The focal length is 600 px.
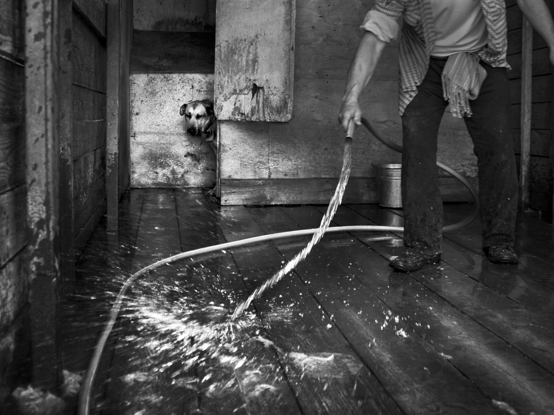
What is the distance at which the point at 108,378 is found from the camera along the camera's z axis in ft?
4.79

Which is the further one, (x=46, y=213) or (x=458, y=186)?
(x=458, y=186)

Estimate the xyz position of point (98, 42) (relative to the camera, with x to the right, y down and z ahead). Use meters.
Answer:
(-0.94, -0.87, 3.18)

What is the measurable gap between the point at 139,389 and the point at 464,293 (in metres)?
1.31

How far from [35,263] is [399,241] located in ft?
7.20

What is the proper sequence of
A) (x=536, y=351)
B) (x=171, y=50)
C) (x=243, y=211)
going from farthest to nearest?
(x=171, y=50), (x=243, y=211), (x=536, y=351)

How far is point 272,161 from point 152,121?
129cm

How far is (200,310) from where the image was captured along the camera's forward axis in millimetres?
2015

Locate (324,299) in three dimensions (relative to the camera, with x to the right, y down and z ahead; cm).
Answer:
(17, 33, 217)

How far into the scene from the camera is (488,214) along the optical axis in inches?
107

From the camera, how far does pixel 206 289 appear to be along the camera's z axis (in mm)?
2253

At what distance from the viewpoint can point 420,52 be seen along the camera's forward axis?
8.21 feet

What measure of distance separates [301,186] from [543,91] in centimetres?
175

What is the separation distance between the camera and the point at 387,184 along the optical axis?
426 centimetres

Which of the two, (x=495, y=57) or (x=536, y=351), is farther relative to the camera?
(x=495, y=57)

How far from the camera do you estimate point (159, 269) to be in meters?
2.51

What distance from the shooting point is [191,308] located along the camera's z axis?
2.03 meters

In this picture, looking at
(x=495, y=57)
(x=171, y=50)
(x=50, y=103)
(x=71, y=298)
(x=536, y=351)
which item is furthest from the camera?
(x=171, y=50)

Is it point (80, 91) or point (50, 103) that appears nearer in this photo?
point (50, 103)

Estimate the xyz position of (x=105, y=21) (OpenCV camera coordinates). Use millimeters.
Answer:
(-905, -988, 3192)

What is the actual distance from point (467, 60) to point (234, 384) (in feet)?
5.61

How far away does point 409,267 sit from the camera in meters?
2.52

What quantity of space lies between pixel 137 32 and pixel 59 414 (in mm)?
4721
